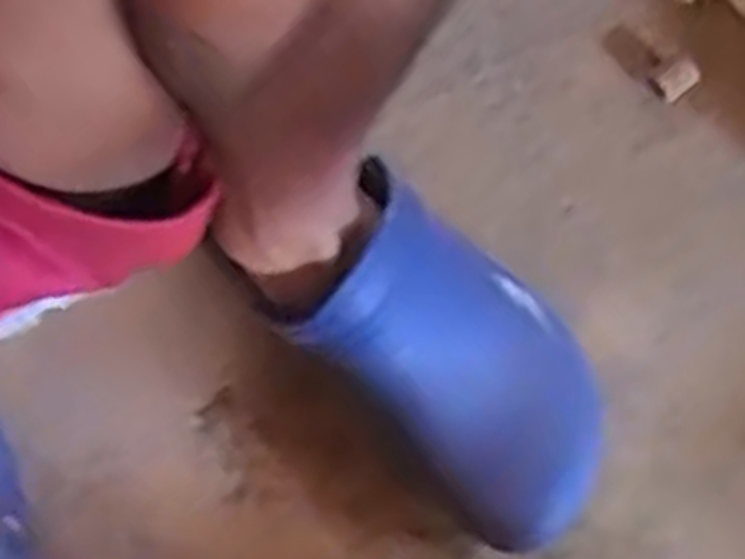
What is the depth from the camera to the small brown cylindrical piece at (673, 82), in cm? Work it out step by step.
Edge pixels: (656, 93), (694, 61)
True size parallel to the image plane ≈ 2.9 cm
Apparent size = sqrt((694 - 656)^2 + (93 - 61)^2) = 50 px
Focal length ≈ 1120 px
Depth = focal length * true size / apparent size = 1120 * 2.9 / 50 = 65.0 cm
